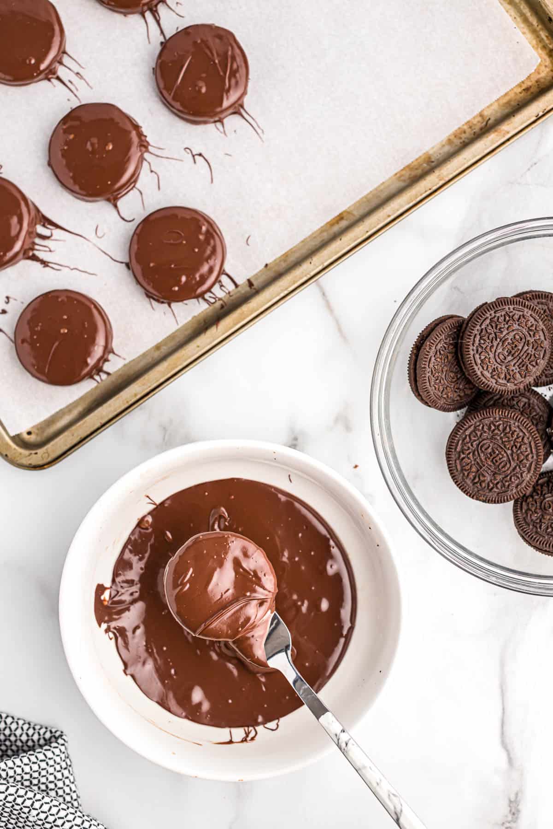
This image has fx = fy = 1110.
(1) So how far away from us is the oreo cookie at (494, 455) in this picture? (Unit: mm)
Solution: 518
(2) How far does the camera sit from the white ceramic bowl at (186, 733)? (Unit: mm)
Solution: 521
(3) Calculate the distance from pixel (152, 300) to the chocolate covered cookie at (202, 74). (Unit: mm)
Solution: 108
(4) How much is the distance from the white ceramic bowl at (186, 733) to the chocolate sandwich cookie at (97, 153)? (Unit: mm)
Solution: 275
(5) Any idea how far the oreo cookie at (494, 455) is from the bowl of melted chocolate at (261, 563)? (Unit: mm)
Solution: 120
